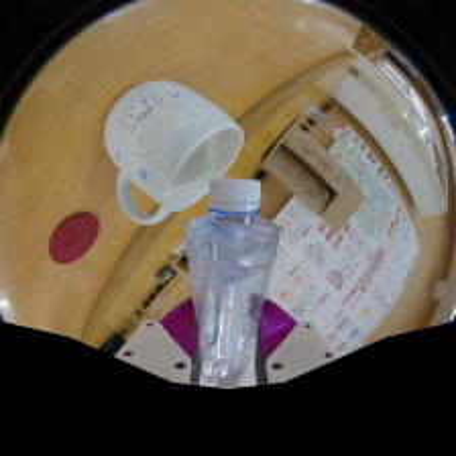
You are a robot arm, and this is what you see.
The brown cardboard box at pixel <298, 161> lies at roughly 63 centimeters from the camera.
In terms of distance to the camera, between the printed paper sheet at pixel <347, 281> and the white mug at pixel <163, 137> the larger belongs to the printed paper sheet.
